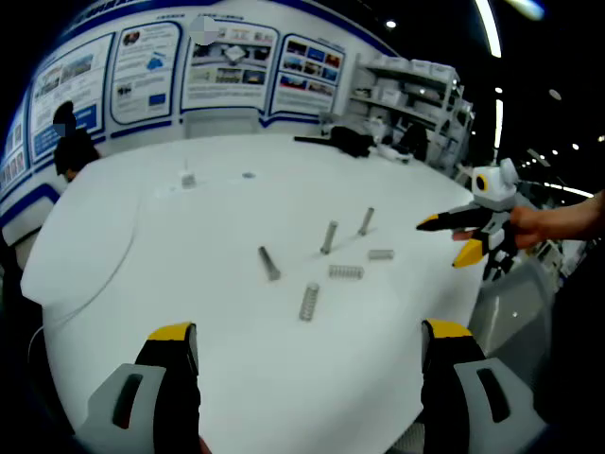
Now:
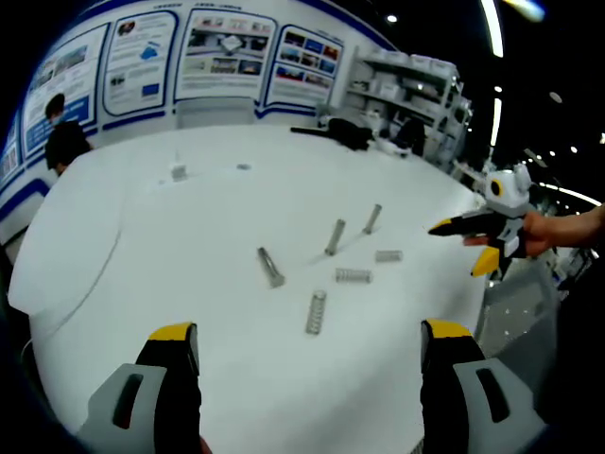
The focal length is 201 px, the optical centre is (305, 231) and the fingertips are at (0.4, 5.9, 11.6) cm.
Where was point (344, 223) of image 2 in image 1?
[337, 224]
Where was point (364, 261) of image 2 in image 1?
[357, 259]
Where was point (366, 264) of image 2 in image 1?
[359, 261]
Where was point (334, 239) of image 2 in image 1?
[328, 239]
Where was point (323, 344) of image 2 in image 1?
[317, 333]
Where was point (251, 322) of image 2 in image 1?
[251, 310]
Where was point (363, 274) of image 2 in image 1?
[355, 270]
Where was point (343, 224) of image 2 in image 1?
[336, 225]
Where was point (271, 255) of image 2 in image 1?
[270, 253]
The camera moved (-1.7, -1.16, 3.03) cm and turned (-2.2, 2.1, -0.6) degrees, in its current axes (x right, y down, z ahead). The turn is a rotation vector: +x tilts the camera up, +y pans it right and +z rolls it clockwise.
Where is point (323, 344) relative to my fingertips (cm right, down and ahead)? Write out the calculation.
Match in image 1: (317, 333)
Lens distortion: too large to triangulate
Estimated depth ≈ 18.4 cm
Right of the camera ≈ 1.9 cm
Down from the camera ≈ 11.8 cm
From the fingertips = (right, down, depth) − fingertips = (1.9, 11.8, 18.4) − (0.4, 5.9, 11.6) = (1.5, 5.9, 6.8) cm
Between the fingers? no
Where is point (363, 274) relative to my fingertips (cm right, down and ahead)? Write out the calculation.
Match in image 1: (355, 270)
Lens distortion: too large to triangulate
Estimated depth ≈ 26.5 cm
Right of the camera ≈ 8.0 cm
Down from the camera ≈ 6.0 cm
From the fingertips = (right, down, depth) − fingertips = (8.0, 6.0, 26.5) − (0.4, 5.9, 11.6) = (7.6, 0.1, 14.9) cm
Between the fingers? no
